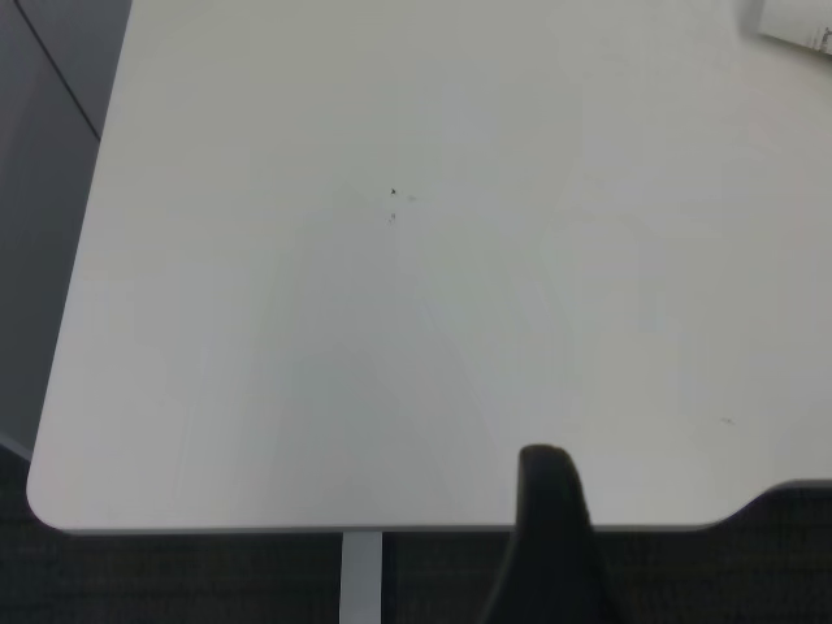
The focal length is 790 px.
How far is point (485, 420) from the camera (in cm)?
47.6
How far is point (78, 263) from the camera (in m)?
0.539
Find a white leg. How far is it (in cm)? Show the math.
Pixel: (362, 546)
Edges: (340, 577), (381, 578)
Size in pixels = sqrt((381 - 340)^2 + (578 - 577)^2) = 41 px
True size: about 6.3 cm
Depth = focal length * true size / size in pixels = 790 * 6.3 / 41 = 121.4 cm
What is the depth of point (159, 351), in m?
0.506
